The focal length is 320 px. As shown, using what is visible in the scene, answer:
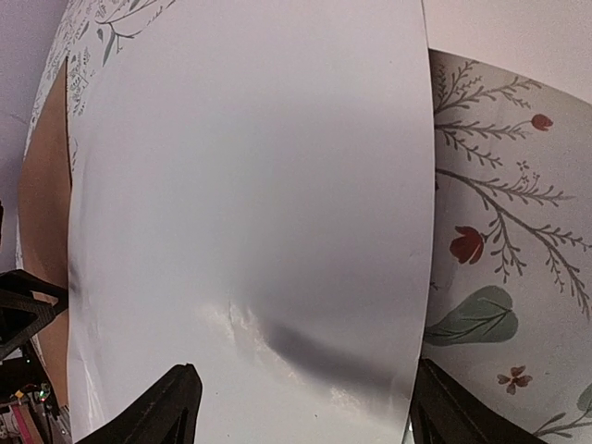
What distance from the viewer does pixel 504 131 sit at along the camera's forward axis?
3.22 inches

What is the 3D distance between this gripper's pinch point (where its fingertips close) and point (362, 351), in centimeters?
2.5

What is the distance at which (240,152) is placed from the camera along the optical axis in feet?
0.439

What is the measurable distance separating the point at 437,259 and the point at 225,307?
9.3 centimetres

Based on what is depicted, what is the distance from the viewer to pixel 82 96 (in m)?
0.248

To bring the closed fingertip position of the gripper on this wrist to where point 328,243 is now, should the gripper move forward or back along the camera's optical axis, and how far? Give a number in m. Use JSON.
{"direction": "forward", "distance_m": 0.018}

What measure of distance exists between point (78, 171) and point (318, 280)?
0.251 m

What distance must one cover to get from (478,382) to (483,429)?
0.124 ft

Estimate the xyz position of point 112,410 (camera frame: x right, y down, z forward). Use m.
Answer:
(-0.165, 0.169, 0.212)

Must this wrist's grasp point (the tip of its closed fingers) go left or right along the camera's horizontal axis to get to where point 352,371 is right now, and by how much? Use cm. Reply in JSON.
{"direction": "right", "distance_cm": 1.9}

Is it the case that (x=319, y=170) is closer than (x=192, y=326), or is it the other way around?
(x=319, y=170)

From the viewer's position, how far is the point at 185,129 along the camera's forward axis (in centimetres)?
15.4

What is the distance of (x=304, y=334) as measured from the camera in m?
0.115

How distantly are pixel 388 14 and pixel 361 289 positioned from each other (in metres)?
0.103

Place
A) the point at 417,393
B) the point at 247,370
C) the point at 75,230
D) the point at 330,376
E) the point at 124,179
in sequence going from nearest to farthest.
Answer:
the point at 417,393 → the point at 330,376 → the point at 247,370 → the point at 124,179 → the point at 75,230

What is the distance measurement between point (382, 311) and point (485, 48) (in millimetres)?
97

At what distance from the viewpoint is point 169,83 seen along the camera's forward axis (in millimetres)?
165

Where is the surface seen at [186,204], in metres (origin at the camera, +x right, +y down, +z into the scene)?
(-0.056, -0.008, 0.151)

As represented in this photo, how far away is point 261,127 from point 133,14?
0.657 ft

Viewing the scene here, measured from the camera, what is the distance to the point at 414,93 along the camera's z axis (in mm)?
96

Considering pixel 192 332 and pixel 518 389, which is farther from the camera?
pixel 192 332

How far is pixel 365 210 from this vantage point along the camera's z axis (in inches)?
4.12

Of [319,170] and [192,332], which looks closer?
[319,170]

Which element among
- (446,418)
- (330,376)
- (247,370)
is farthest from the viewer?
(247,370)

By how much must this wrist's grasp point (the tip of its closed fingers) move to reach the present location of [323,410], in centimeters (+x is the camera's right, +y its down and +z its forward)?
(0.9, 2.3, 1.7)

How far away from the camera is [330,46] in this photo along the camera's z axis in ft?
0.366

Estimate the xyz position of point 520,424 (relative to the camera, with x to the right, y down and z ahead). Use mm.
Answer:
(77, 70, 74)
